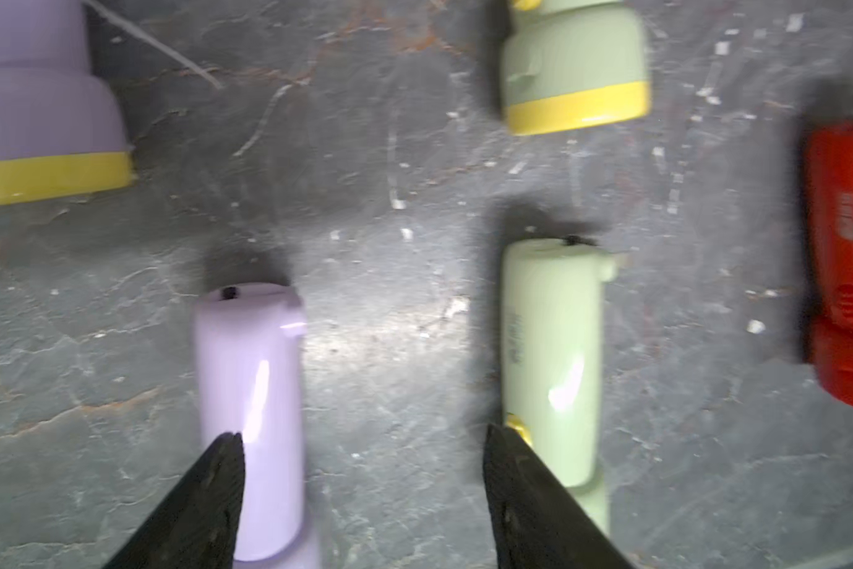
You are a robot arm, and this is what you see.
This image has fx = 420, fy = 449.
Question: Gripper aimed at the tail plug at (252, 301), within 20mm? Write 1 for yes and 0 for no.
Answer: 0

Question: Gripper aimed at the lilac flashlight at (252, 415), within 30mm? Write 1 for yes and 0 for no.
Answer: 0

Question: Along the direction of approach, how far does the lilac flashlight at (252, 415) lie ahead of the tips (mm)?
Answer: 38

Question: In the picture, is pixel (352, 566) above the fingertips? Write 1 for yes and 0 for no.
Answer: 0

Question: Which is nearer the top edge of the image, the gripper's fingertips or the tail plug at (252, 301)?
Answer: the tail plug at (252, 301)

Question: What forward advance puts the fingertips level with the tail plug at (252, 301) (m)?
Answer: 0.055

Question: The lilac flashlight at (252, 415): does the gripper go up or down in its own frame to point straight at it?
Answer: down

